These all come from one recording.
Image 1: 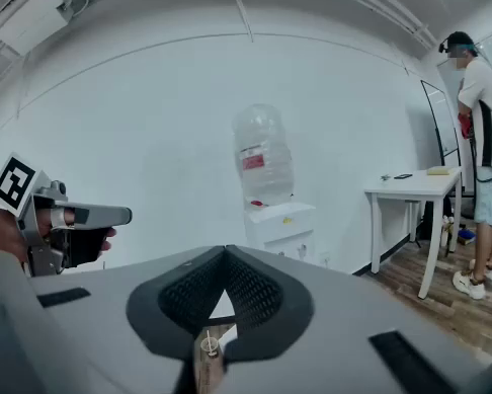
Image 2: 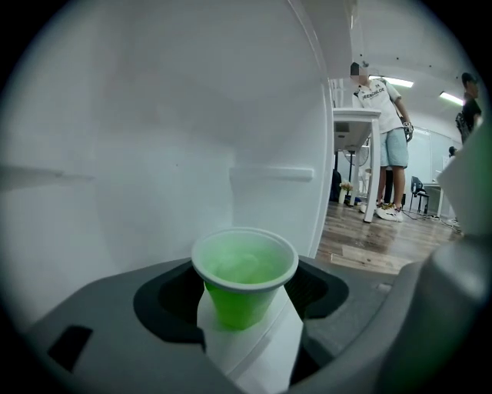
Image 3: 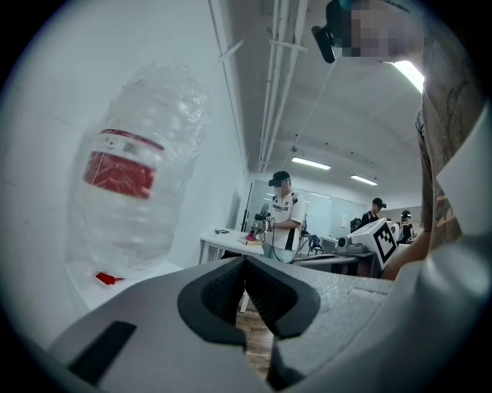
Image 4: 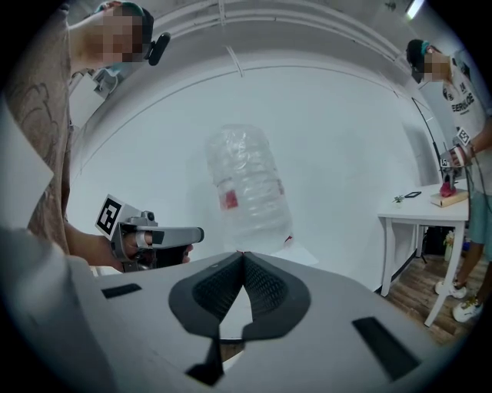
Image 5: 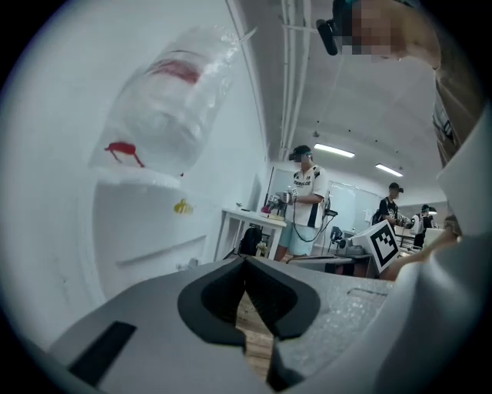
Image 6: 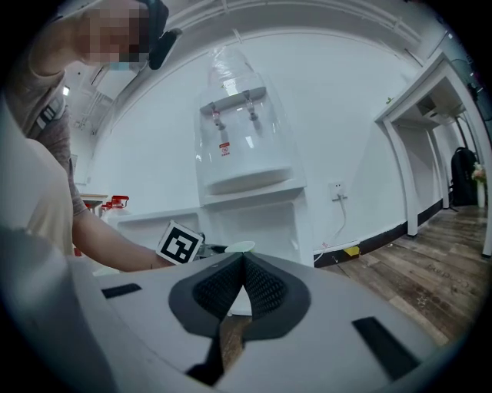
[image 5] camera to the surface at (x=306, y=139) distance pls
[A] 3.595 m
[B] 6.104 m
A
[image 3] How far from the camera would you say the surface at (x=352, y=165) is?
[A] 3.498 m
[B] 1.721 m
A
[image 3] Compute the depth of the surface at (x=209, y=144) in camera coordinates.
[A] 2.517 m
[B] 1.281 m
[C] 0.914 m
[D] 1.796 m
C
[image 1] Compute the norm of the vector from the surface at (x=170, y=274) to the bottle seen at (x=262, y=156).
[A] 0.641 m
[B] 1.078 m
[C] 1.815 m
A
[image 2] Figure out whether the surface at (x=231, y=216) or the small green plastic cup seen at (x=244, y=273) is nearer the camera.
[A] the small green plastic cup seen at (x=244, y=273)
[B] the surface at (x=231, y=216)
A
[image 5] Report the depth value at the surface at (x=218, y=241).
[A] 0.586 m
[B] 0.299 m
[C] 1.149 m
C
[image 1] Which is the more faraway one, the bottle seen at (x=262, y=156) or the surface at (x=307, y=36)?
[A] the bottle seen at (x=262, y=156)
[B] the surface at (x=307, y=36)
B
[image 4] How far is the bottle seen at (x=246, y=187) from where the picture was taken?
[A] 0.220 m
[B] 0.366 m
B
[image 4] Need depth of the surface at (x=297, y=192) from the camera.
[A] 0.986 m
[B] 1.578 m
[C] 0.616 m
C
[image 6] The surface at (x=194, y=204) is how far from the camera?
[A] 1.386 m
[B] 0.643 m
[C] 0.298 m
B
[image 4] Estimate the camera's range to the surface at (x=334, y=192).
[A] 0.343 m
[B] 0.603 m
B
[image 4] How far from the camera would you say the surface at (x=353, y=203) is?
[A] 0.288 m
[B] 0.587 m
B
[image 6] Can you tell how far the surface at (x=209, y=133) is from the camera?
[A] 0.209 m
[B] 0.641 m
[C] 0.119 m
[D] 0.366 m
D
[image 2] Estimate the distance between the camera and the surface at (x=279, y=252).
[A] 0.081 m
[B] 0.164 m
A
